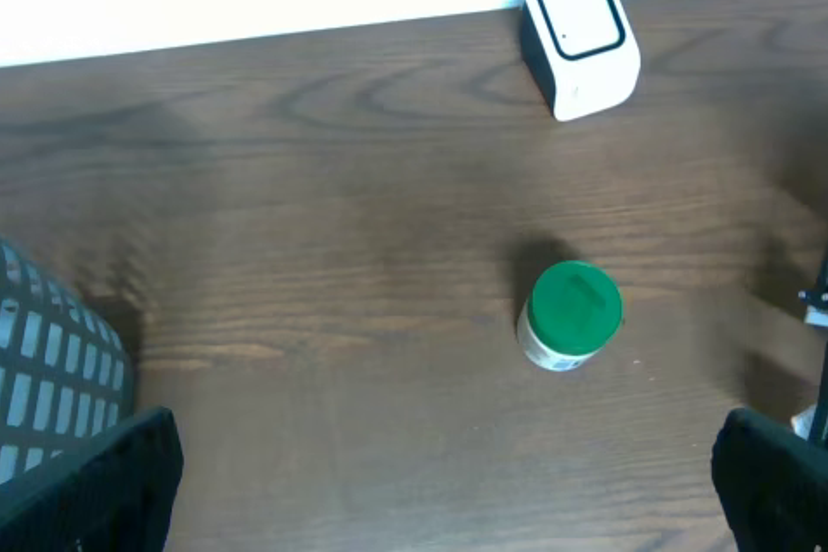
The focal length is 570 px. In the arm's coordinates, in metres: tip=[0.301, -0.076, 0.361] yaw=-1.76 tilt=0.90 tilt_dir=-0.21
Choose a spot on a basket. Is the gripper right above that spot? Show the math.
Basket: at (9, 381)
Spot straight below the gripper: (428, 491)
Error right in the picture ≈ -0.218 m
Error up in the picture ≈ 0.047 m
Picture right, in the arm's axes = (cos(yaw), sin(yaw)) = (cos(-1.76), sin(-1.76)) = (-0.188, -0.982)
Picture up, in the arm's axes = (-sin(yaw), cos(yaw)) = (0.982, -0.188)
Move = error right × picture right + error up × picture up = -0.218 × (-0.188, -0.982) + 0.047 × (0.982, -0.188) = (0.087, 0.205) m
Goal = tip + move = (0.301, -0.076) + (0.087, 0.205) = (0.388, 0.129) m
Length of the move = √(0.087² + 0.205²) = 0.223 m
Lined up (within 0.02 m)? 0.223 ≥ 0.02, so no
